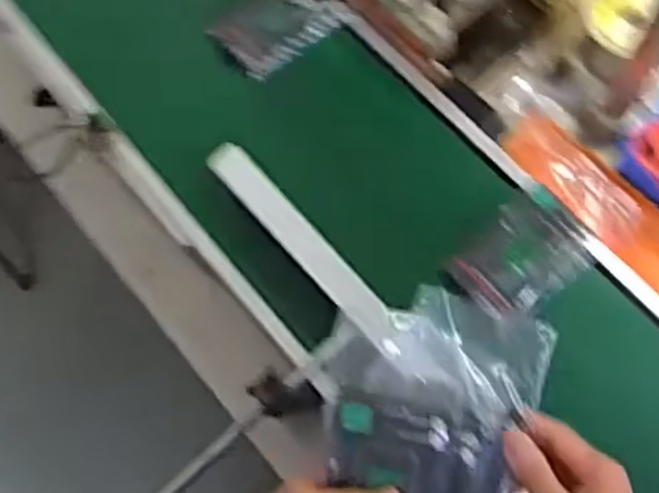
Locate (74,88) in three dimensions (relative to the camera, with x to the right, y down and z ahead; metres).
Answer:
(-0.272, -0.173, 0.862)

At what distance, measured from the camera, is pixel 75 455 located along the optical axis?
164.1cm

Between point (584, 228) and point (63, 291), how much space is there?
1150mm

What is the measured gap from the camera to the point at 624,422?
2.401 ft

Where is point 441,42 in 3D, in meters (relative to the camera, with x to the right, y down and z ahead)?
(0.112, -0.203, 0.771)

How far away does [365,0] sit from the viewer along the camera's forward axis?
852mm

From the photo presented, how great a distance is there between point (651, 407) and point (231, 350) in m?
0.41

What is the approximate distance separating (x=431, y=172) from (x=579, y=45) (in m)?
0.27

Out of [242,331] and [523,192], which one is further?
[242,331]

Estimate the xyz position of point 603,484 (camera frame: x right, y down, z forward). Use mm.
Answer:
(168, 143, 503)

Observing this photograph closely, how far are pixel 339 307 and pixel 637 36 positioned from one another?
414 millimetres

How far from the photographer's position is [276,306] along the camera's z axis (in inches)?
30.05

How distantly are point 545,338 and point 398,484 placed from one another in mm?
131

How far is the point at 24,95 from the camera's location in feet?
2.98

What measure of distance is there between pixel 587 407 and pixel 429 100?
1.113 ft

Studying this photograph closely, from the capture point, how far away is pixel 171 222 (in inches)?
32.09

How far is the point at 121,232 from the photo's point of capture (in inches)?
34.50

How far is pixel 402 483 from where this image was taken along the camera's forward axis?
0.52 metres

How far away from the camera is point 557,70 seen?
92.2 centimetres
